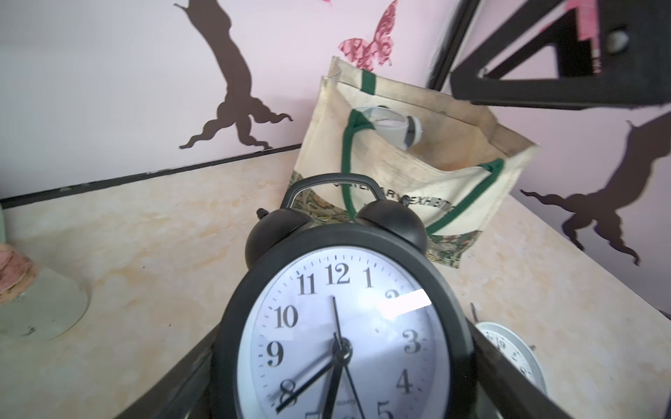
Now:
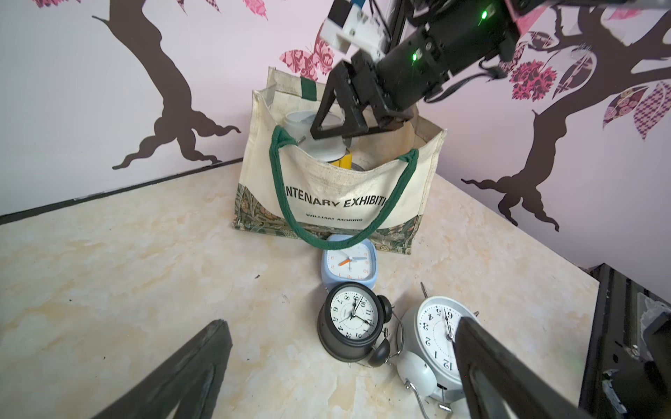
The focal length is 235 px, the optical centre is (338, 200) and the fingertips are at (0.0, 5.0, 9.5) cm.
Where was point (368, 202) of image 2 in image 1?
[432, 204]
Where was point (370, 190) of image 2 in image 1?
[438, 192]
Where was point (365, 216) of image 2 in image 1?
[424, 217]
